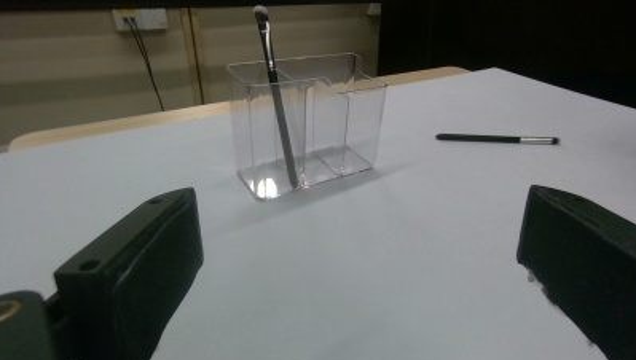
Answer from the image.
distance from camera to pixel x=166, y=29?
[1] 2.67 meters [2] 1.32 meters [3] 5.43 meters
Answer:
2
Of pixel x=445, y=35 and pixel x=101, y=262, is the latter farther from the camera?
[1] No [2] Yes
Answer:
1
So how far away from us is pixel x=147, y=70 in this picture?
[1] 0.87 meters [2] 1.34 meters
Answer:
2
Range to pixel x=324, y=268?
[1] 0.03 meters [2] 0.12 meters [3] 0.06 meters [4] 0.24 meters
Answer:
4
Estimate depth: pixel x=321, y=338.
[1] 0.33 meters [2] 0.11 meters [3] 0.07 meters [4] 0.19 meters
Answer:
4
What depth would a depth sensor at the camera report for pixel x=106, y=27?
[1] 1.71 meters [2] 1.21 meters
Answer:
2
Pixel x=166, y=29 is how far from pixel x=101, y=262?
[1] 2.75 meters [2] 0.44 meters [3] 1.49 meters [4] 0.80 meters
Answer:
3
